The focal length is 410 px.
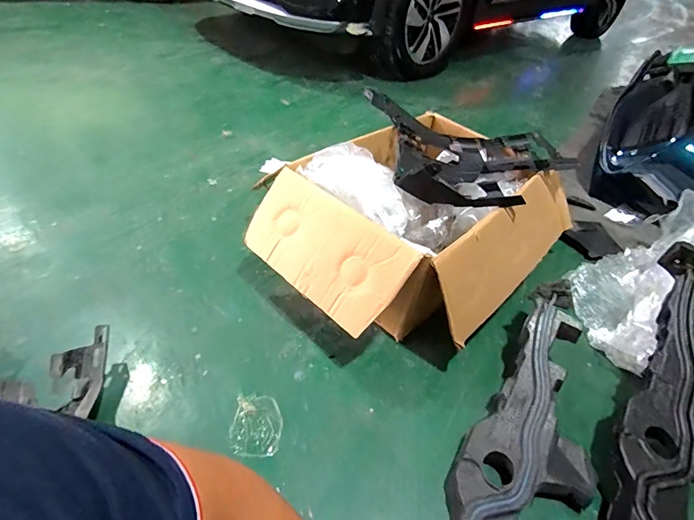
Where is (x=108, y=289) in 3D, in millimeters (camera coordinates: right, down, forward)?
(-616, 76, 1049)

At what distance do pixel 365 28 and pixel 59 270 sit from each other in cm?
179.1

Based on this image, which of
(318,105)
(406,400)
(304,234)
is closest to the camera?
(406,400)

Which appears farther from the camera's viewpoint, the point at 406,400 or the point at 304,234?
the point at 304,234

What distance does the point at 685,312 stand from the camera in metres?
0.91

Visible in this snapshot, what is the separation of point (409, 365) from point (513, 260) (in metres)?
0.38

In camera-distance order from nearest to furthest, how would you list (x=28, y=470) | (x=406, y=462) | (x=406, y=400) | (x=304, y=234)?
1. (x=28, y=470)
2. (x=406, y=462)
3. (x=406, y=400)
4. (x=304, y=234)

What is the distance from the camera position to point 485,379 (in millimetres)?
963

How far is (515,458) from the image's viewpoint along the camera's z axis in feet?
2.53

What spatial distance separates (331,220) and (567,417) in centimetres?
69.5

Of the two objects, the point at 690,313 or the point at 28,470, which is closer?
the point at 28,470

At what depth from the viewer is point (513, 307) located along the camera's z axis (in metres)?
1.14

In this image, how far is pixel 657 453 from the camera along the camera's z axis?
77.4 cm

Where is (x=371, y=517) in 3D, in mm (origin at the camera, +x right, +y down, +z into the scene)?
(44, 456, 719)

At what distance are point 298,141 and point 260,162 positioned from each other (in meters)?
0.27

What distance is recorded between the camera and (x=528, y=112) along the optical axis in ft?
7.62

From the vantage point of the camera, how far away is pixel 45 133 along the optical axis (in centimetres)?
166.7

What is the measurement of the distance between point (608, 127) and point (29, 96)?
101.70 inches

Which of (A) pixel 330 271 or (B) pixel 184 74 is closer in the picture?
(A) pixel 330 271

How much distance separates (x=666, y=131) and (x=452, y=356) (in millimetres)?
1240

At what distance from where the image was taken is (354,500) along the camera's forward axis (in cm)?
73.9

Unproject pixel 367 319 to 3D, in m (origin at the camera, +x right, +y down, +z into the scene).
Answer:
(0.042, 0.124, 0.849)

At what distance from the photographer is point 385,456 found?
786 mm
